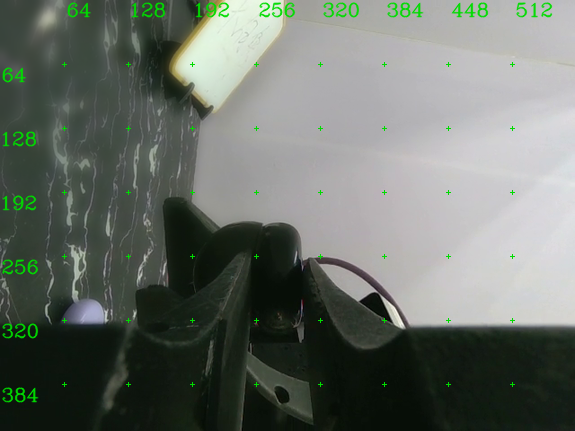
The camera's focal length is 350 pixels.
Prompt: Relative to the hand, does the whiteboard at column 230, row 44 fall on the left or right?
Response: left

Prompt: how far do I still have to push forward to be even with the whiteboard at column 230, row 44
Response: 42.0 cm

